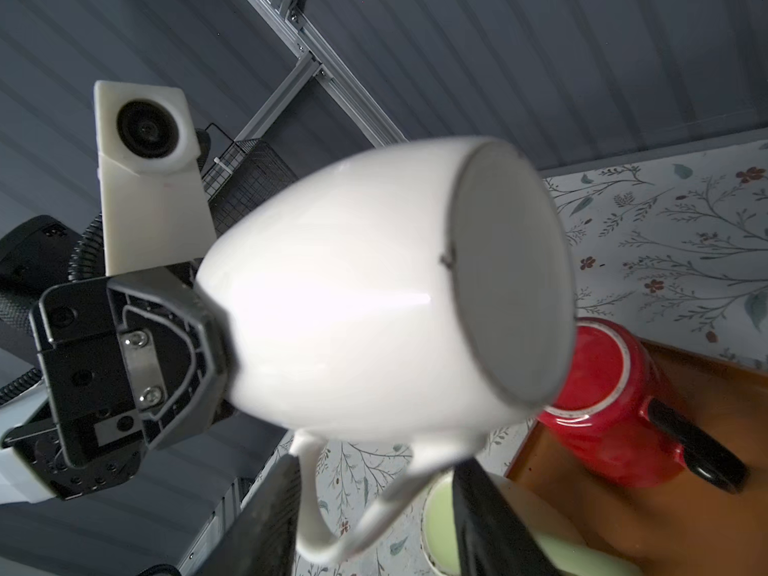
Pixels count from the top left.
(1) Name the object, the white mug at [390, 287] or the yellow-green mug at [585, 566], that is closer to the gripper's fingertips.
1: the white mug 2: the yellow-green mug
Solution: 1
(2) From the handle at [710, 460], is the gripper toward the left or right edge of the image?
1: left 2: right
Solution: 1
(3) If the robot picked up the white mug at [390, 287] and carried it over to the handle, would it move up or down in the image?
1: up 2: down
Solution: 2
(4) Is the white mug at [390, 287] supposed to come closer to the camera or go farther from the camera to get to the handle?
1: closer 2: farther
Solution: 2
